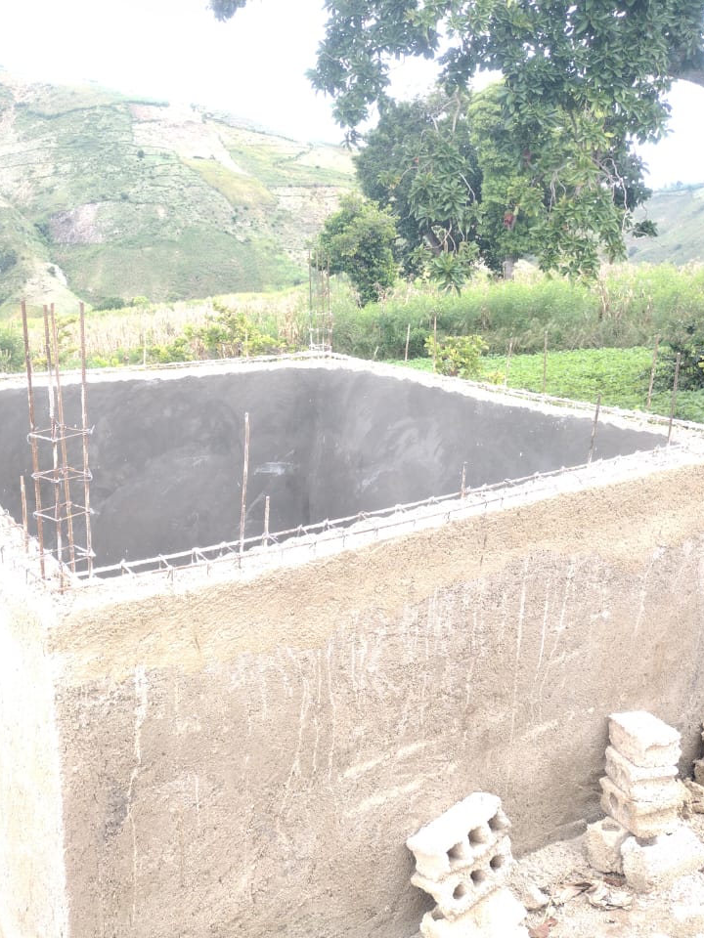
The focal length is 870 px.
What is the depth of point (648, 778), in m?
3.113
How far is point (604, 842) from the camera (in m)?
3.166
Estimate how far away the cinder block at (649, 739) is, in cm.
315.4
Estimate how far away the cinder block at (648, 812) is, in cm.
312.5
